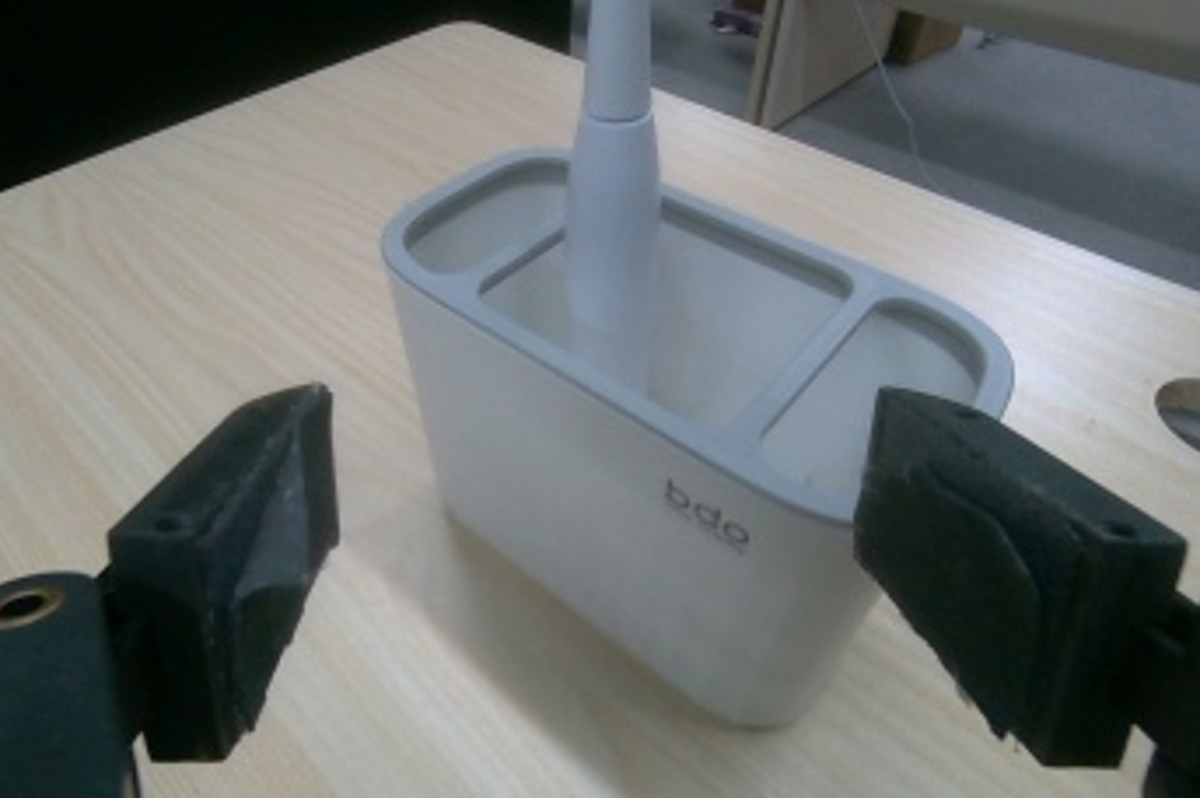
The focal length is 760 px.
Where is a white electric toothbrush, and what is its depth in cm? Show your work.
Position in the image: (613, 215)
Edges: (572, 175), (659, 175)
Size in pixels = 659 - 572 = 87 px
Physical size: about 2.0 cm
Distance = focal length * physical size / size in pixels = 760 * 2.0 / 87 = 17.5 cm
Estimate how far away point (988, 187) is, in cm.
165.2
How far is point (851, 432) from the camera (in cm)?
19.8
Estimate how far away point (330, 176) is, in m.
0.432
